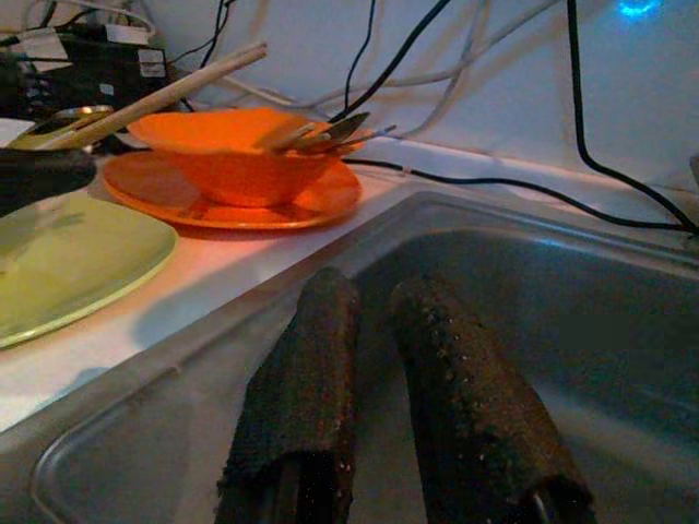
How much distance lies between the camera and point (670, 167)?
1.286ft

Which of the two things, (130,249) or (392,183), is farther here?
(392,183)

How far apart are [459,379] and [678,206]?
434mm

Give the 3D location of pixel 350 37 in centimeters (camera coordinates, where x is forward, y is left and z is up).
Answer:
(48.4, -0.2, 24.5)

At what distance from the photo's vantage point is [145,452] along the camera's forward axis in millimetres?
149

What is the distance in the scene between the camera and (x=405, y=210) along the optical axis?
0.40 m

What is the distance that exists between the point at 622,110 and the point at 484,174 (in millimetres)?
134

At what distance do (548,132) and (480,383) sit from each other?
1.421 ft

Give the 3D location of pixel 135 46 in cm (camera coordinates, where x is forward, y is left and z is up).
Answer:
(57.6, 28.1, 28.1)

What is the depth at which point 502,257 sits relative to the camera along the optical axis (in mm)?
386

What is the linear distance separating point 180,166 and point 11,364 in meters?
0.17

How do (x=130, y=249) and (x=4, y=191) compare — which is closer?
(x=4, y=191)

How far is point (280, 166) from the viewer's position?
1.027 feet

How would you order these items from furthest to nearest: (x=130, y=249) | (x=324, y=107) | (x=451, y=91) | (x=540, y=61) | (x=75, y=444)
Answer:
(x=324, y=107)
(x=451, y=91)
(x=540, y=61)
(x=130, y=249)
(x=75, y=444)

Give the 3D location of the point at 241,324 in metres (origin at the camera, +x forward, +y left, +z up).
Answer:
(0.222, 0.054, -0.034)

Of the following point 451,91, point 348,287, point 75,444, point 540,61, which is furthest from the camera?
point 451,91

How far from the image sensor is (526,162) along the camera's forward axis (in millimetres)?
453

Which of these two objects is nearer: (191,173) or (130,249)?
(130,249)

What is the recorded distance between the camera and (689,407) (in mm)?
359

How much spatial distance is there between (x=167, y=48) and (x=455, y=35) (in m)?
0.44

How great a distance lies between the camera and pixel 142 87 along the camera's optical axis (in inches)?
23.34

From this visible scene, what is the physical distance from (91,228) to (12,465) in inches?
7.03

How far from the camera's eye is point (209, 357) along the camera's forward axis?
0.646ft
